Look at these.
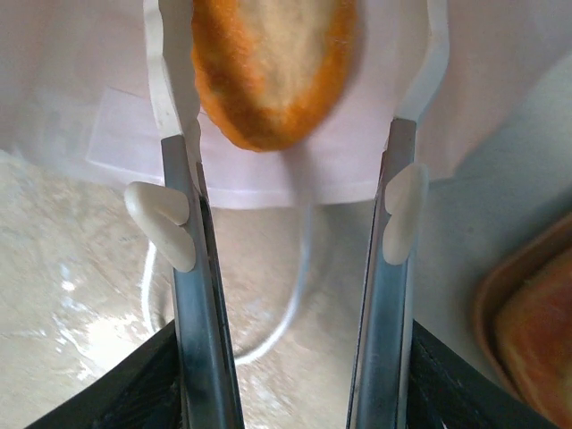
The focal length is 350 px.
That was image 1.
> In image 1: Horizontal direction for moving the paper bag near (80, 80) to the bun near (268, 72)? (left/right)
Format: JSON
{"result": "right"}
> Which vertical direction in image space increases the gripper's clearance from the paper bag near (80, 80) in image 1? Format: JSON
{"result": "down"}
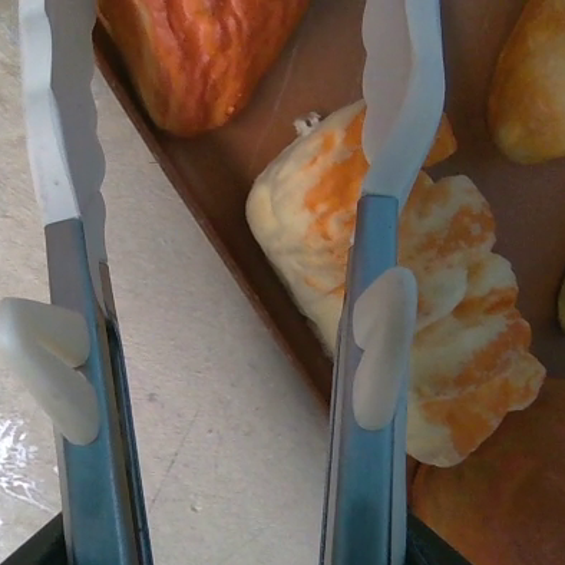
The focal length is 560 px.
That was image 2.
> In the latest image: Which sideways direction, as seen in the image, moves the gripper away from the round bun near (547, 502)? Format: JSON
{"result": "left"}
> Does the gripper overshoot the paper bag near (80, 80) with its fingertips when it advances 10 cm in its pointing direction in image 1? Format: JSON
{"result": false}
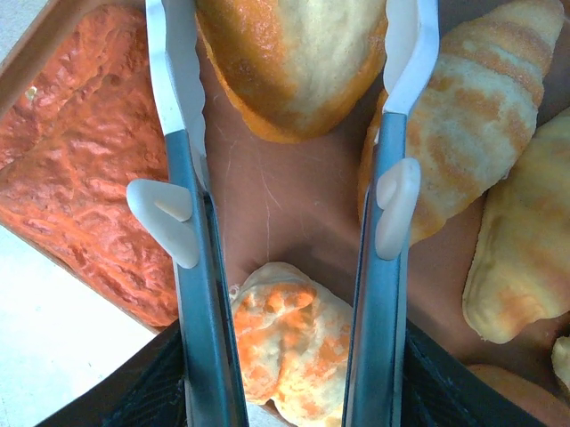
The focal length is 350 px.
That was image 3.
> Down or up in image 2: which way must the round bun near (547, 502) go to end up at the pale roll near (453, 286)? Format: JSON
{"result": "up"}
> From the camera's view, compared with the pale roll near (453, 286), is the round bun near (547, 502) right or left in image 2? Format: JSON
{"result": "right"}
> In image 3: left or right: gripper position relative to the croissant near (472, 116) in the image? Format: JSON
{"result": "left"}
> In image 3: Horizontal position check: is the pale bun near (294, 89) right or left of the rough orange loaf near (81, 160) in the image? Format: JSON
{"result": "right"}
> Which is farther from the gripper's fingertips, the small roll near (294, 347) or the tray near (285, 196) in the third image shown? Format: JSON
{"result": "tray"}
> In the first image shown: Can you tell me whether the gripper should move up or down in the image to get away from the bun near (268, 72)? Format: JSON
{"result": "down"}
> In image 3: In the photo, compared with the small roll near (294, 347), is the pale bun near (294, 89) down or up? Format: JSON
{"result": "up"}
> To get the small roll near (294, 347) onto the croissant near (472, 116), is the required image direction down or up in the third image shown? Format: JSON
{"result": "up"}
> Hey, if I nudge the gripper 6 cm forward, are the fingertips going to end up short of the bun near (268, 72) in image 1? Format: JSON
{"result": true}
